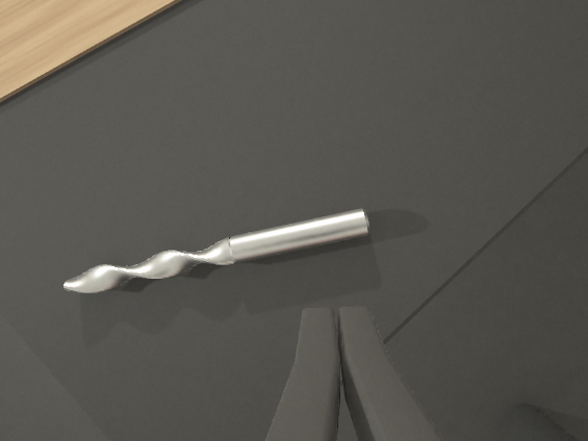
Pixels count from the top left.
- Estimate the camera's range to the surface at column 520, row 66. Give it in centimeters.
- around 17.9 cm
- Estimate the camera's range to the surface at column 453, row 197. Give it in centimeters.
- around 17.9 cm
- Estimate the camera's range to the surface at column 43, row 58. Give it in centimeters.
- around 19.4 cm
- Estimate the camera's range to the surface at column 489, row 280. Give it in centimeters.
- around 88.6 cm
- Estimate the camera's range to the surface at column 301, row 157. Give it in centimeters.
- around 18.5 cm
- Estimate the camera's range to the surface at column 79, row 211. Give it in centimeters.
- around 19.2 cm
